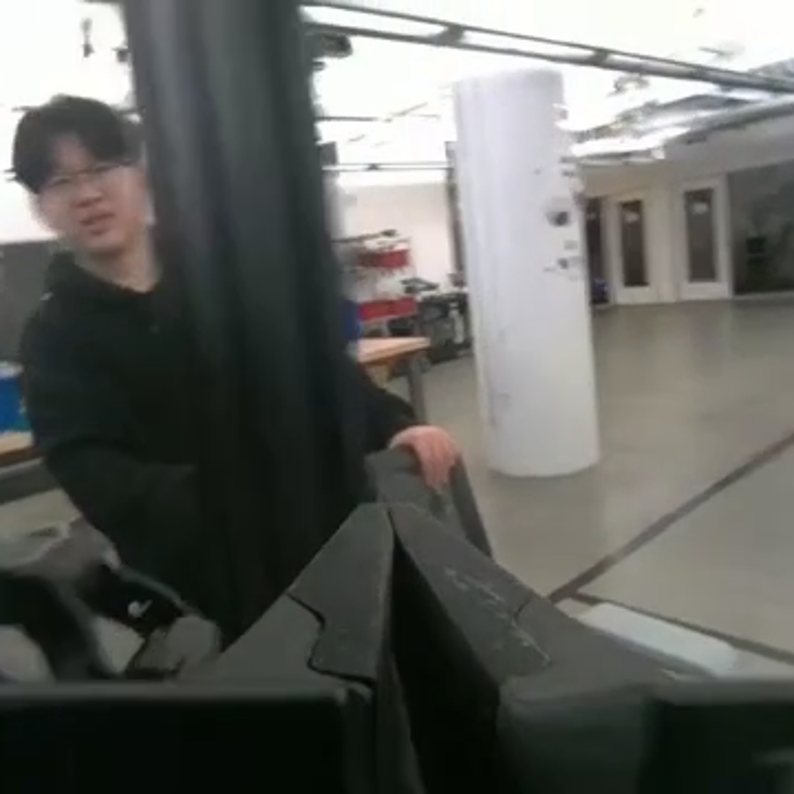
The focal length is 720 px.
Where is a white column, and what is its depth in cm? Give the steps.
Location: (526, 265)
Opposite edges: (503, 72), (547, 476)
Span in pixels = sqrt((547 - 503)^2 + (476 - 72)^2) = 406 px
Real span ≈ 207.7 cm
Depth = focal length * real span / span in pixels = 720 * 207.7 / 406 = 368.3 cm
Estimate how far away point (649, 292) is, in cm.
572.8
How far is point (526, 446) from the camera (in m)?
3.881
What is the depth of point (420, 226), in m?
5.321
